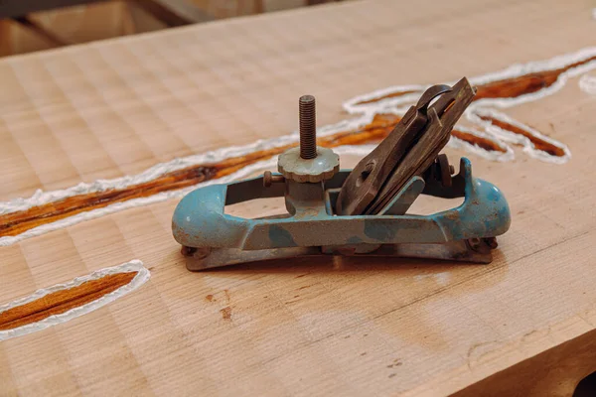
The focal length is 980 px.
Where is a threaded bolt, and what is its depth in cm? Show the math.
Location: (308, 127)
Endpoints: (307, 95), (308, 159)
Size in pixels = sqrt((308 - 307)^2 + (159 - 95)^2) = 64 px
Actual size: about 4.7 cm
Distance from the camera = focal length * actual size / size in pixels = 980 * 4.7 / 64 = 72.0 cm
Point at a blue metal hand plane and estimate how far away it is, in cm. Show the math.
Location: (354, 198)
Endpoints: (172, 227), (494, 186)
Size in pixels = sqrt((494 - 172)^2 + (227 - 186)^2) = 325 px
Actual size: about 24.6 cm
Distance from the camera = focal length * actual size / size in pixels = 980 * 24.6 / 325 = 74.2 cm
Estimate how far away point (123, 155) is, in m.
0.94
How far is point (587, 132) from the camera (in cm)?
95.2
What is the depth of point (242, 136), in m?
0.97
